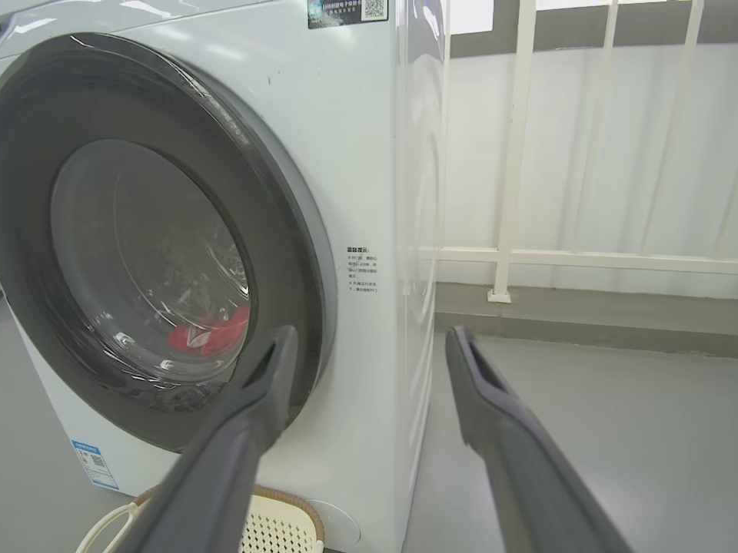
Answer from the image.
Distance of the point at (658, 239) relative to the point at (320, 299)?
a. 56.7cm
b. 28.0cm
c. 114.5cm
c.
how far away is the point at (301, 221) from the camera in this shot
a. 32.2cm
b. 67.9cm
a.
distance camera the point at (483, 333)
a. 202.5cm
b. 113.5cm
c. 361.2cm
b.
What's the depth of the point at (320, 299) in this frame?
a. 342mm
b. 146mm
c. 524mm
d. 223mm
a.
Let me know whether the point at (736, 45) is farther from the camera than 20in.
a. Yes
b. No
a.
